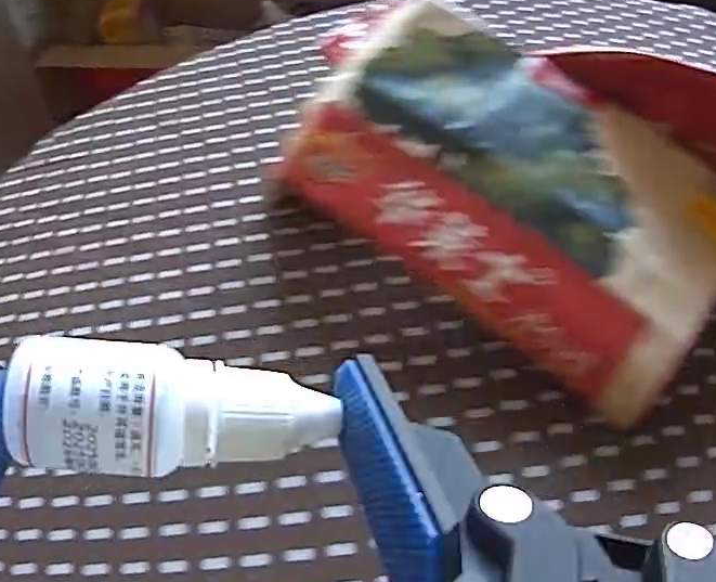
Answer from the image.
The point at <235, 555> sits 177 mm from the camera.
The point at <367, 548> sits 177 mm from the camera.
The point at <515, 133> sits 217 mm from the camera.
The point at <686, 119> sits 203 mm from the camera.
The point at <522, 481> sits 186 mm from the camera.
The point at <520, 207> sits 206 mm from the camera.
The distance separating the point at <547, 77> and the point at <686, 119> is roughly 53 mm.
